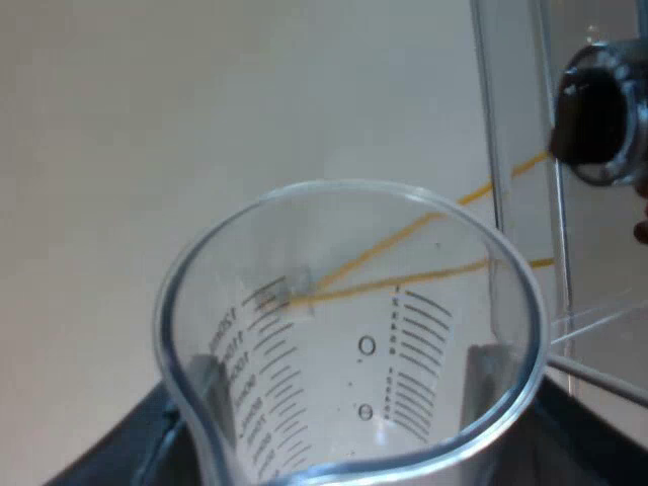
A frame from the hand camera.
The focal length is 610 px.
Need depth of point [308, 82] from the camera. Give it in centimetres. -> roughly 82.6 cm
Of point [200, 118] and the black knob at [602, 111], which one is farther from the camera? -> point [200, 118]
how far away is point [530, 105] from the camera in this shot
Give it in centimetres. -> roughly 91.3 cm
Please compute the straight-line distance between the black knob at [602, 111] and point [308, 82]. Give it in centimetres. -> roughly 71.6 cm
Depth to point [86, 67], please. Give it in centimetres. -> roughly 74.2 cm
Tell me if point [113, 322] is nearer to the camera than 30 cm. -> no
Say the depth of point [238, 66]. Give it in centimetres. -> roughly 79.5 cm
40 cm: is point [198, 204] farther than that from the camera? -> yes
